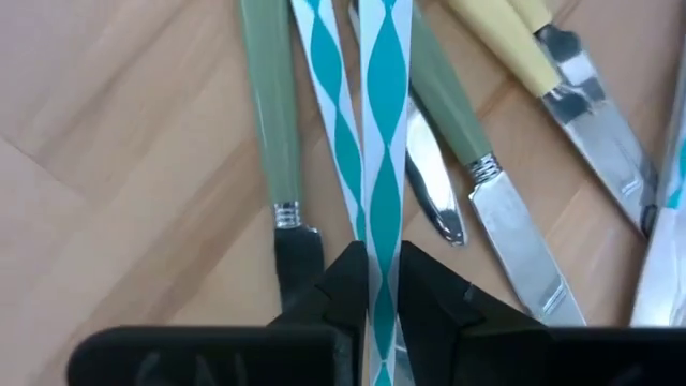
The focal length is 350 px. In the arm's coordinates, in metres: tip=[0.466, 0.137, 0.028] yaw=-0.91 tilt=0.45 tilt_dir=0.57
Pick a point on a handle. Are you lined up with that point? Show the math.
Handle: pixel (381, 231)
Spot straight below the gripper: (372, 248)
Error right in the image: about -0.003 m
Error up in the image: about 0.007 m
Image right, in the arm's axes = (cos(yaw), sin(yaw)) = (cos(-0.91), sin(-0.91)) = (0.614, -0.790)
Image up, in the arm's axes = (-sin(yaw), cos(yaw)) = (0.790, 0.614)
Move = error right * image right + error up * image up = -0.003 * (0.614, -0.790) + 0.007 * (0.790, 0.614) = (0.004, 0.007) m
New position = tip + move = (0.466, 0.137) + (0.004, 0.007) = (0.470, 0.144) m
Distance to move = sqrt(0.004^2 + 0.007^2) = 0.008 m
Lined up (within 0.02 m)? 0.008 < 0.02, so yes
